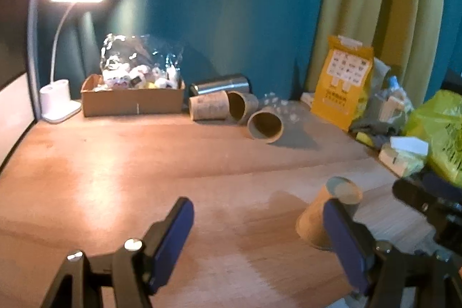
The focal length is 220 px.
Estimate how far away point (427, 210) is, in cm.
12.9
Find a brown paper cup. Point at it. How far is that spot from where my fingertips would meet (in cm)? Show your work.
Where the fingertips would meet: at (256, 204), depth ≈ 13.1 cm
Brown paper cup: at (210, 105), depth ≈ 50.8 cm
Forward = object depth − fingertip depth = 50.8 − 13.1 = 37.7 cm
Right of the fingertips ≈ -10.8 cm
Down from the fingertips ≈ -13.2 cm
Straight-line distance = √(forward² + right² + down²) = √(37.7² + (-10.8)² + (-13.2)²) = 41.4 cm
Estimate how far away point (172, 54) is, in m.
0.549
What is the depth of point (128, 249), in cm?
6.8
